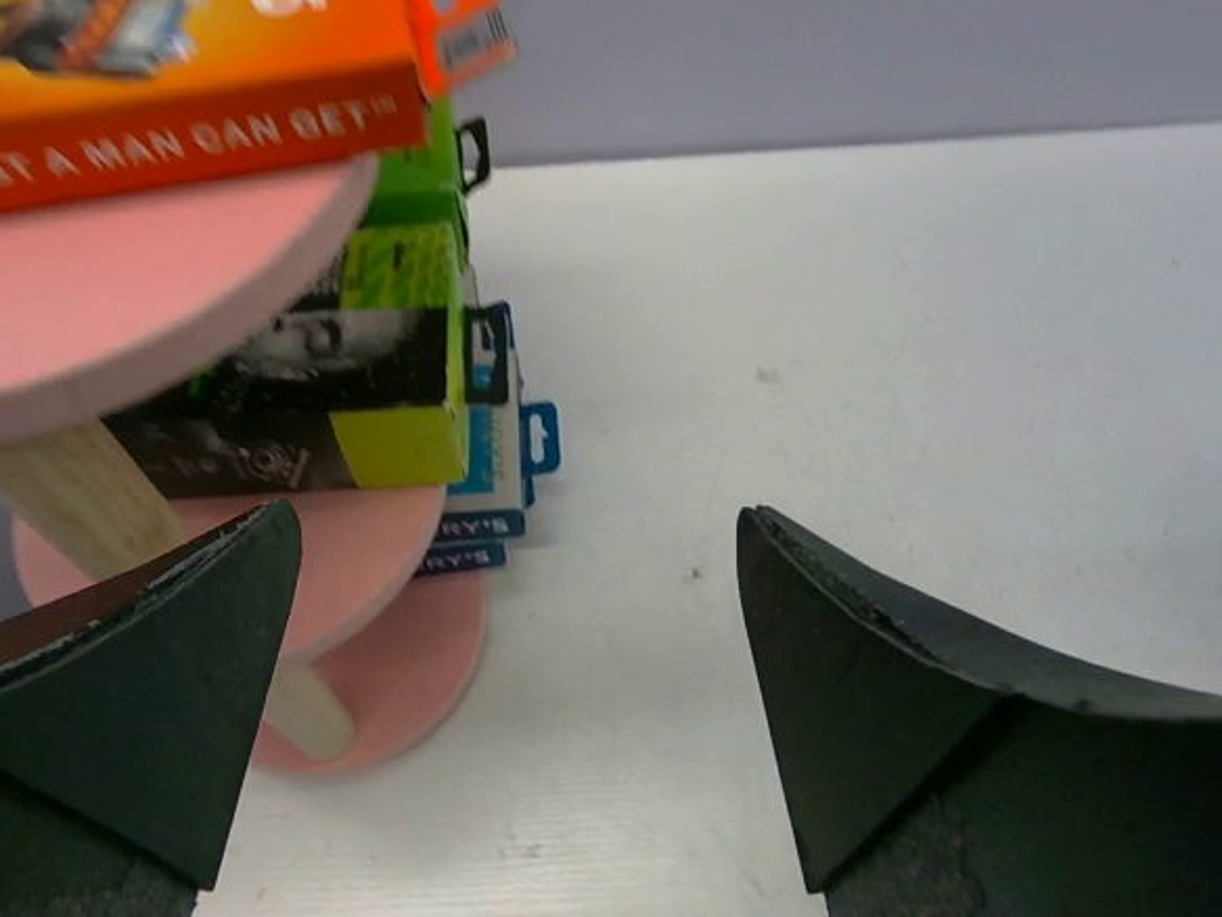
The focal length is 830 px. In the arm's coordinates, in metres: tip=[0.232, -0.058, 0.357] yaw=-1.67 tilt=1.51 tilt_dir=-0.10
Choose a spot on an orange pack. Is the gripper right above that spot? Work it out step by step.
Orange pack: pixel (76, 53)
Going straight down, the gripper lands at: (555, 843)
Offset right in the image ≈ -0.105 m
Offset up in the image ≈ 0.104 m
Image right, in the arm's axes = (cos(yaw), sin(yaw)) = (cos(-1.67), sin(-1.67)) = (-0.099, -0.995)
Image up, in the arm's axes = (-sin(yaw), cos(yaw)) = (0.995, -0.099)
Move = offset right × image right + offset up × image up = -0.105 × (-0.099, -0.995) + 0.104 × (0.995, -0.099) = (0.114, 0.094) m
Goal = tip + move = (0.232, -0.058) + (0.114, 0.094) = (0.346, 0.036) m
Distance to move = √(0.114² + 0.094²) = 0.148 m
Lined up (within 0.02 m)? 0.148 ≥ 0.02, so no
